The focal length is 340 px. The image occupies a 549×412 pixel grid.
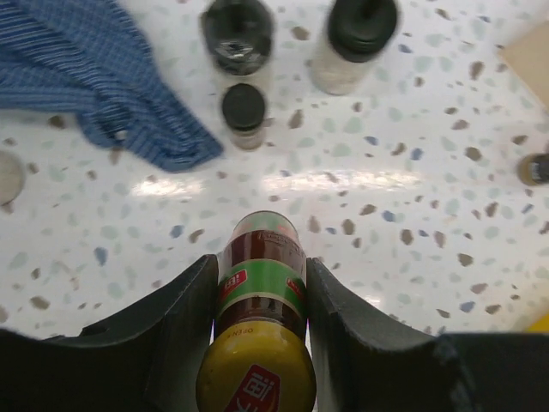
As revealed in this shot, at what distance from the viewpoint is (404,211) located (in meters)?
0.40

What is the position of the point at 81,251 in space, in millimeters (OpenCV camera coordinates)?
(-224, 48, 373)

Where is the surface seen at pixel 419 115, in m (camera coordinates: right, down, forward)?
(0.166, -0.111, 0.397)

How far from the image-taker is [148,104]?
0.33 m

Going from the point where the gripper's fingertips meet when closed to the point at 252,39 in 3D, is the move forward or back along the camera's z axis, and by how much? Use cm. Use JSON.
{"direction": "forward", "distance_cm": 12.8}

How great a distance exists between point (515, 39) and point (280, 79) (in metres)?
0.27

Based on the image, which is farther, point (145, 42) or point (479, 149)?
point (479, 149)

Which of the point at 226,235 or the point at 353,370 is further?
the point at 226,235

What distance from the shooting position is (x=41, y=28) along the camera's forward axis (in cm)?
31.2

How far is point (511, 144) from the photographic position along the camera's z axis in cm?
40.4

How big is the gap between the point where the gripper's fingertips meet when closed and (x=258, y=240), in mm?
11

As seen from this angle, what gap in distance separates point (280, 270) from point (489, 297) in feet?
1.25

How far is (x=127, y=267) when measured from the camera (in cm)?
37.6

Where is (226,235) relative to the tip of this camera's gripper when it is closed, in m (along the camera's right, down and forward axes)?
(-0.052, 0.006, 0.235)

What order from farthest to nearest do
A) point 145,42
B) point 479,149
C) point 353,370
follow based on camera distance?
1. point 479,149
2. point 145,42
3. point 353,370

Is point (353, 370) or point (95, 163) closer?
point (353, 370)

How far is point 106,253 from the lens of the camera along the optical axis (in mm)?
375

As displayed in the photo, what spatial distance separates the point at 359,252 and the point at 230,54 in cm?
25.2

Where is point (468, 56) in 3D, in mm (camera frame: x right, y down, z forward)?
(229, -185, 401)

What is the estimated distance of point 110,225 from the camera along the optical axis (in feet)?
1.23

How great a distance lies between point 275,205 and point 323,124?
11.0 centimetres

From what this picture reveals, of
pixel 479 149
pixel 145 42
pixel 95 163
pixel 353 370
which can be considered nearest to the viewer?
pixel 353 370

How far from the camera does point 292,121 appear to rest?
0.39 m

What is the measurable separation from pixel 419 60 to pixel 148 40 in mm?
319

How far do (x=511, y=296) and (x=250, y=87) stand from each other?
390mm

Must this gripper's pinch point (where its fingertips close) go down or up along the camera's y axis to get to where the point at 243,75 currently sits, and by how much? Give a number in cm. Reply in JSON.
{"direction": "up", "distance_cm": 14.3}

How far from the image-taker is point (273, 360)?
0.09 m
